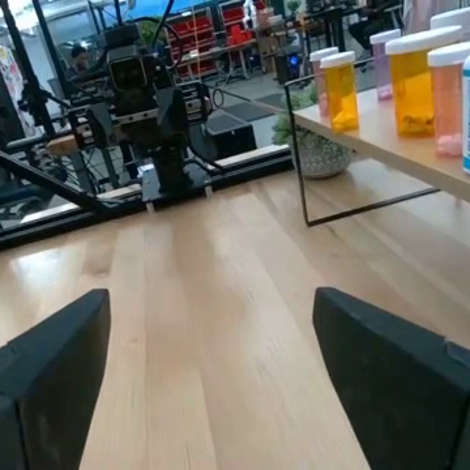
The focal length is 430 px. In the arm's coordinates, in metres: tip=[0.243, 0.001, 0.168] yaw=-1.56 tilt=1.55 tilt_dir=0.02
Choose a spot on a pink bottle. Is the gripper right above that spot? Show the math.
Pink bottle: pixel (448, 56)
Going straight down, the gripper lands: below the image
Gap right in the image ≈ 0.152 m
Gap up in the image ≈ 0.162 m
Image right, in the arm's axes = (cos(yaw), sin(yaw)) = (cos(-1.56), sin(-1.56)) = (0.011, -1.000)
Image up, in the arm's axes = (-sin(yaw), cos(yaw)) = (1.000, 0.011)
Move = gap right × image right + gap up × image up = 0.152 × (0.011, -1.000) + 0.162 × (1.000, 0.011) = (0.164, -0.150) m
New position = tip + move = (0.243, 0.001) + (0.164, -0.150) = (0.407, -0.149) m
Length of the move = √(0.164² + (-0.150)²) = 0.222 m
Lined up (within 0.02 m)? 0.222 ≥ 0.02, so no
